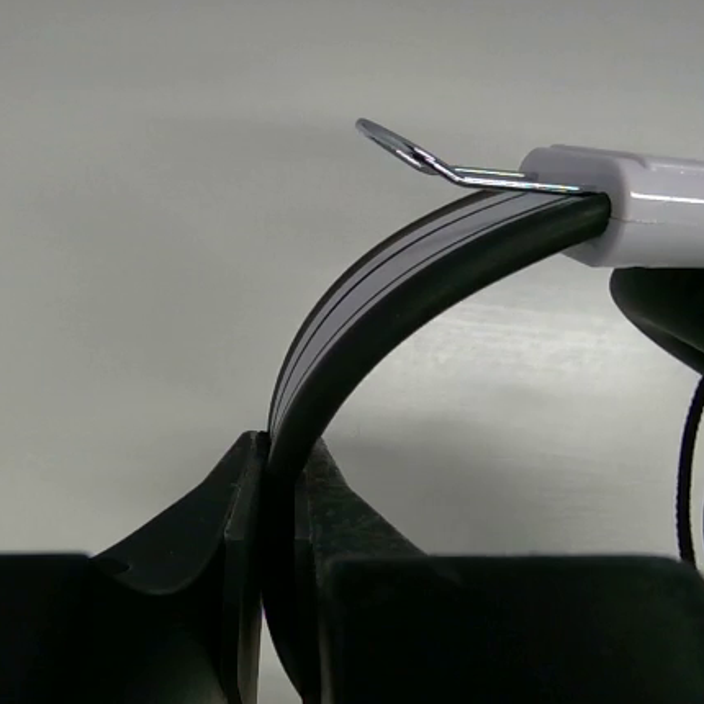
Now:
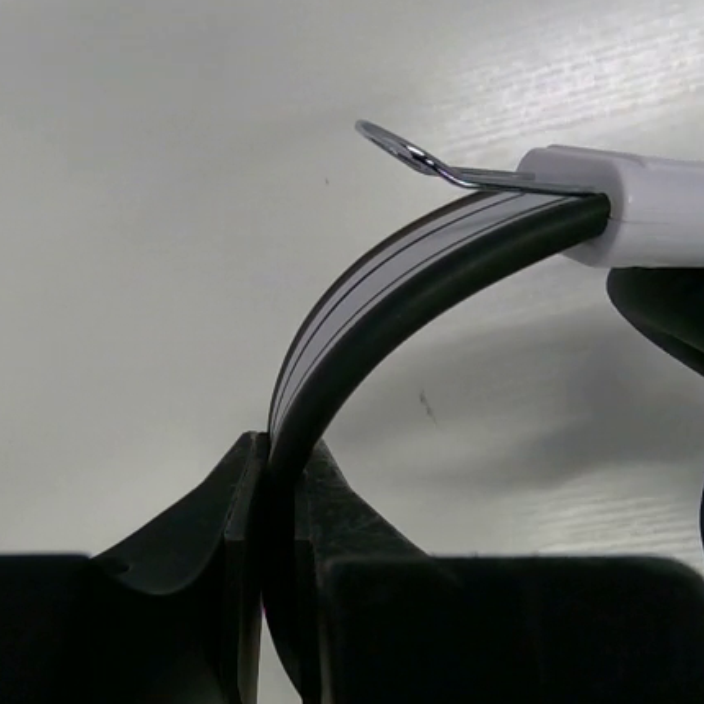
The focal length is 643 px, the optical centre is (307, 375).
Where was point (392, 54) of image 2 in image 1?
[435, 345]
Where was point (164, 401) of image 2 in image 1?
hidden
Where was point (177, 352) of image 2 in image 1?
hidden
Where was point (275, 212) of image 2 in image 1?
hidden
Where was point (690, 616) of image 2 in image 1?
on the gripper
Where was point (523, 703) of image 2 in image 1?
on the gripper
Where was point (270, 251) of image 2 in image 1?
hidden
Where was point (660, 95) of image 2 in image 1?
[614, 446]
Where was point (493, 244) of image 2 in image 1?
on the gripper
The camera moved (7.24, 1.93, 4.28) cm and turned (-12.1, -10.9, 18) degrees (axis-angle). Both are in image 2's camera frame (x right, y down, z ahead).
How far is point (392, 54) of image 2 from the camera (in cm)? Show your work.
In image 1: (435, 345)
Lens distortion: small
With the camera's turn undone = (435, 345) rotated by (12.1, 10.9, -18) degrees = (535, 138)
Parallax in x = 535 − 392 = 143 px
Pixels from centre = 535 − 307 = 228 px
Depth = (focal length × move right − pixels from centre × move ahead) / parallax = (643 × 7.24 − 228 × 4.28) / 143 = (4655.32 − 975.84) / 143 = 3679.48 / 143 = 25.7 cm
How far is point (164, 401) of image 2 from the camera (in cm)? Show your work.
In image 1: hidden, so can't triangulate
Depth by eye ≈ 29.2 cm
